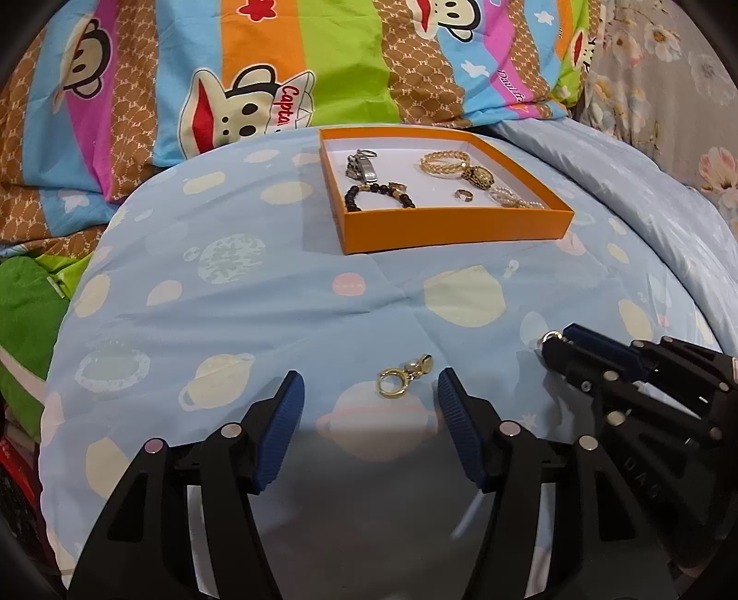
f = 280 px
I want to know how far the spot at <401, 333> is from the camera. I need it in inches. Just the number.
5.8
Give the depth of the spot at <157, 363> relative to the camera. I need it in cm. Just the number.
12.3
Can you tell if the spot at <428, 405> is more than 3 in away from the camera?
yes
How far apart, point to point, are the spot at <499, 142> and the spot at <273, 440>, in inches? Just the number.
21.4
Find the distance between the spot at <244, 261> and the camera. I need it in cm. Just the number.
17.6
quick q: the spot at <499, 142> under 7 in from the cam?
no
